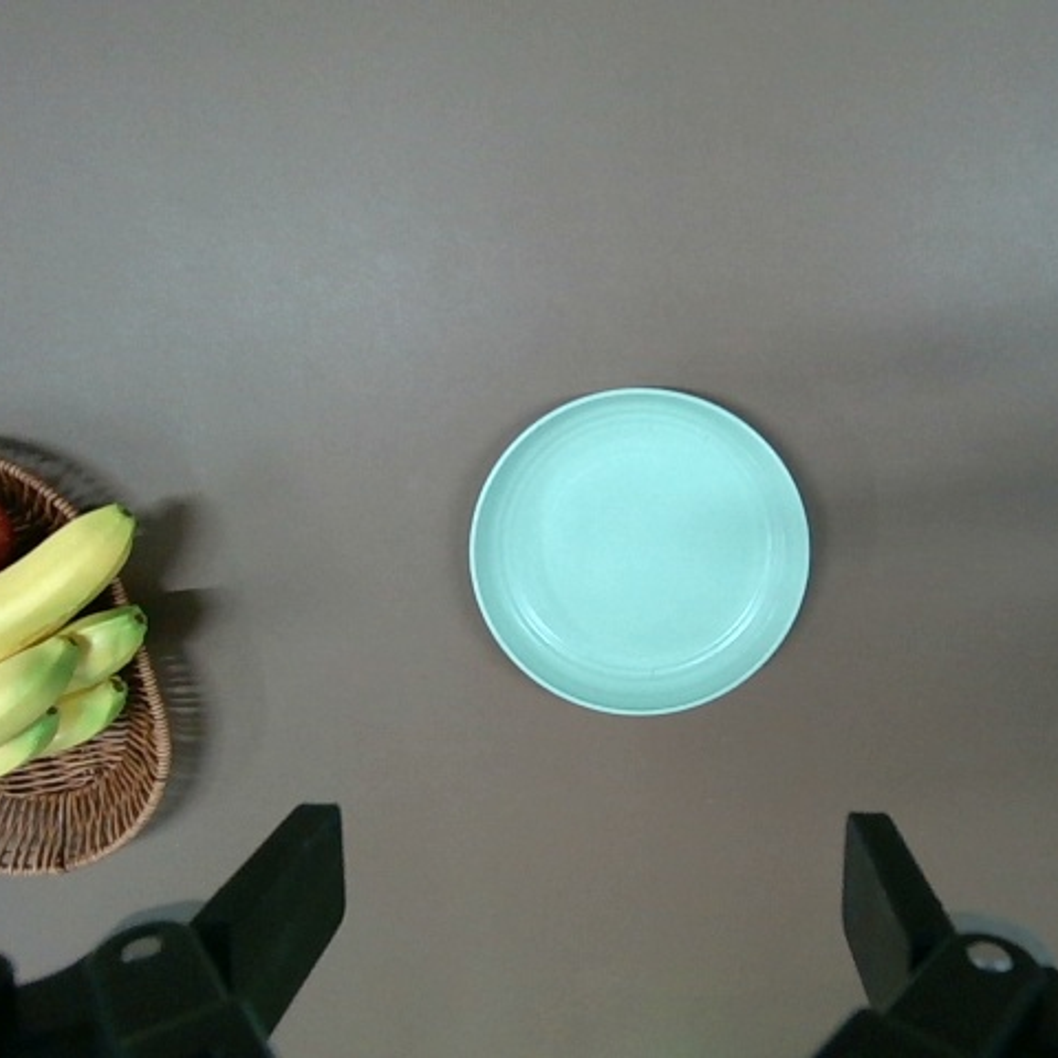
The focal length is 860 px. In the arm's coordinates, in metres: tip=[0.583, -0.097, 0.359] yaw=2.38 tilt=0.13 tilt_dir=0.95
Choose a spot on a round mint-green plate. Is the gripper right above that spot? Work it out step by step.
Round mint-green plate: pixel (638, 534)
Going straight down, the gripper lands at: (620, 515)
Gap right in the picture ≈ 0.011 m
Gap up in the picture ≈ -0.012 m
Picture right, in the arm's axes = (cos(yaw), sin(yaw)) = (cos(2.38), sin(2.38)) = (-0.724, 0.690)
Picture up, in the arm's axes = (-sin(yaw), cos(yaw)) = (-0.690, -0.724)
Move = gap right × picture right + gap up × picture up = 0.011 × (-0.724, 0.690) + (-0.012) × (-0.690, -0.724) = (0.000, 0.016) m
Target = tip + move = (0.583, -0.097) + (0.000, 0.016) = (0.583, -0.081) m
Length of the move = √(0.000² + 0.016²) = 0.016 m
Lined up (within 0.02 m)? 0.016 < 0.02, so yes
